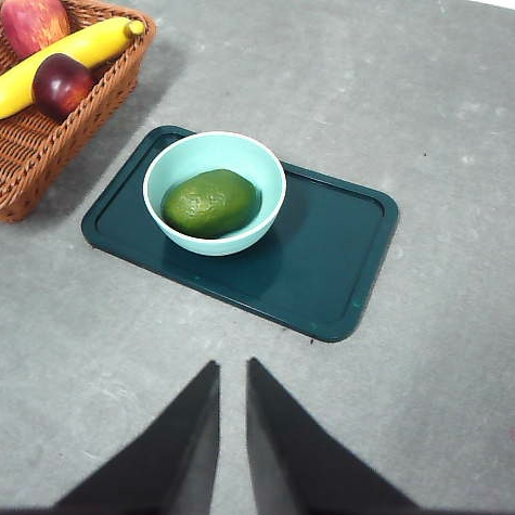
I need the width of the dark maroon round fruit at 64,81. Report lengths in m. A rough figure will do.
Close to 0.06 m.
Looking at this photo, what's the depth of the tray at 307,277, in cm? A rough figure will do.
Its depth is about 43 cm.
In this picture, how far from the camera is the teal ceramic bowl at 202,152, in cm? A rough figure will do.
I'd say 45 cm.
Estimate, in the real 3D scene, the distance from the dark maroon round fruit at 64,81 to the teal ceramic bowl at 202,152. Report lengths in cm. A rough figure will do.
I get 16 cm.
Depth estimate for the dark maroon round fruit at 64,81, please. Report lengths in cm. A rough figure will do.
48 cm from the camera.
